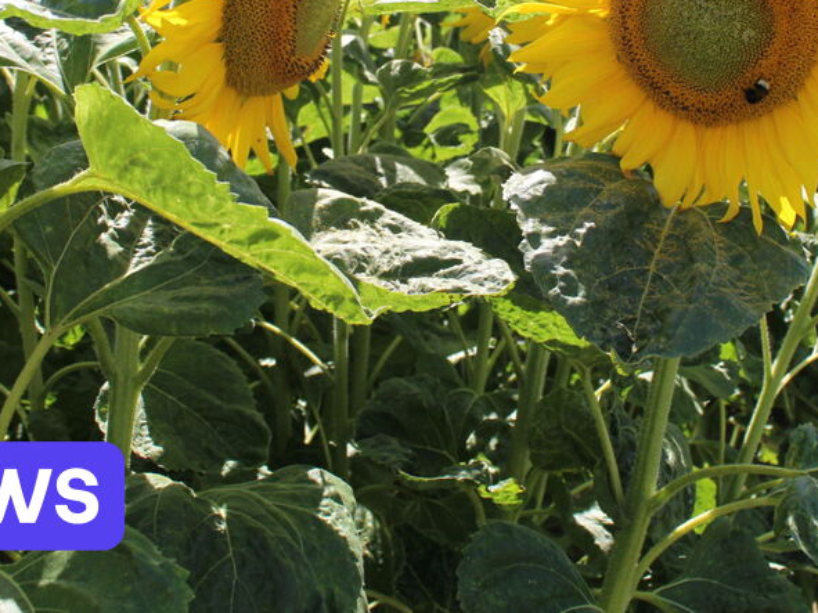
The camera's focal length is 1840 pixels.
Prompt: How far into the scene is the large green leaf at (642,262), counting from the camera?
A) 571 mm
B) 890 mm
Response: B

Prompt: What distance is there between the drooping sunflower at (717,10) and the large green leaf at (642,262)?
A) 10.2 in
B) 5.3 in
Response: B

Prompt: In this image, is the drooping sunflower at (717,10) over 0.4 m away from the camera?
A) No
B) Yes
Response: B

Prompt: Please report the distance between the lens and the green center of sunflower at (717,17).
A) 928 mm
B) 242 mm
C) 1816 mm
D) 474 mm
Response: A

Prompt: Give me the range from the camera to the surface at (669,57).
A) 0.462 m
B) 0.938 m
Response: B

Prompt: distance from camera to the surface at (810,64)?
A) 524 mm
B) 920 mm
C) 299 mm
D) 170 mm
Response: B

